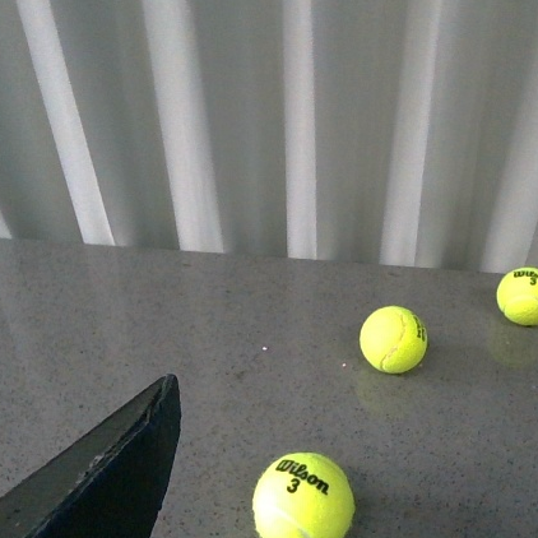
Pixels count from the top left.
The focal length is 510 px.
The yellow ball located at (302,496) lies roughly 24.7 centimeters from the fingertips.
